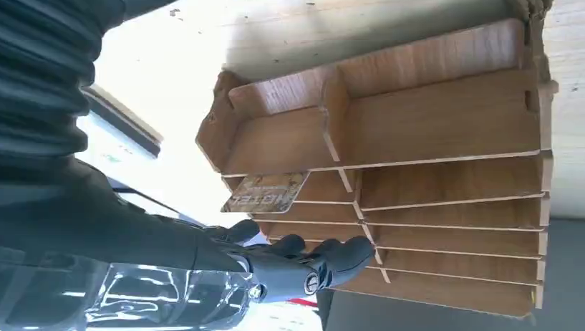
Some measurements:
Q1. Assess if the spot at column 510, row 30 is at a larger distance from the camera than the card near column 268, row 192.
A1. no

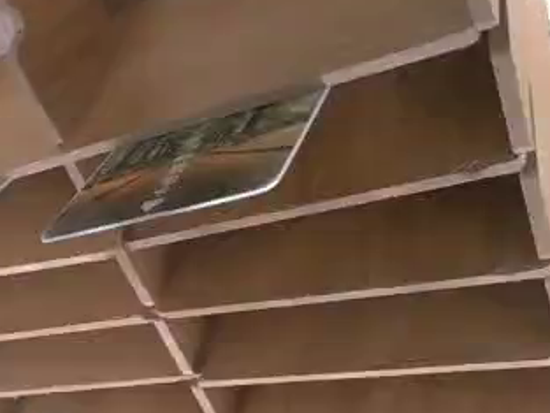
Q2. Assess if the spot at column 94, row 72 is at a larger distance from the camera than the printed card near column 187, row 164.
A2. yes

